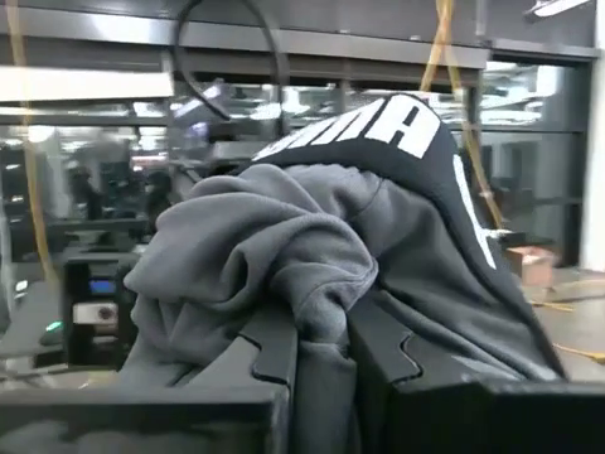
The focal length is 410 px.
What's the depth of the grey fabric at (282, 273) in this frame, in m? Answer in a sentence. Relative to the camera, the grey fabric at (282, 273) sits at a depth of 0.098 metres.
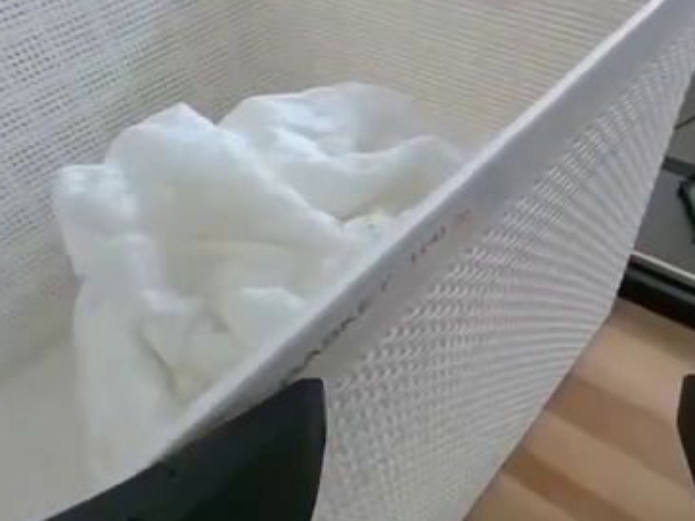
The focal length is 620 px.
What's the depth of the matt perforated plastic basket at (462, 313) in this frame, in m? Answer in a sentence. Relative to the camera, the matt perforated plastic basket at (462, 313) sits at a depth of 0.156 metres.
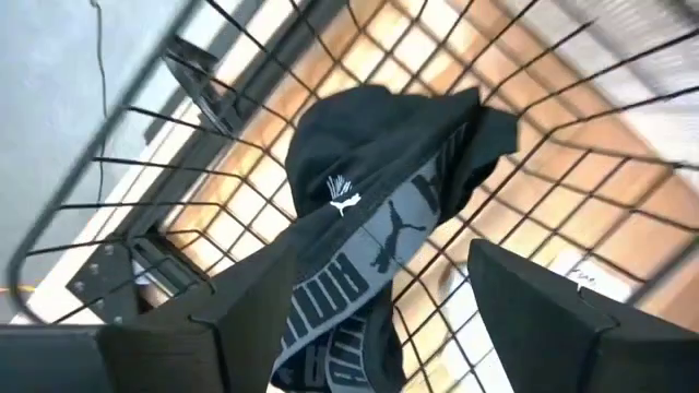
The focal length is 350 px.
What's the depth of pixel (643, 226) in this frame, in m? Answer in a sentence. Relative to the camera, pixel (643, 226) sits at a depth of 0.255 metres.
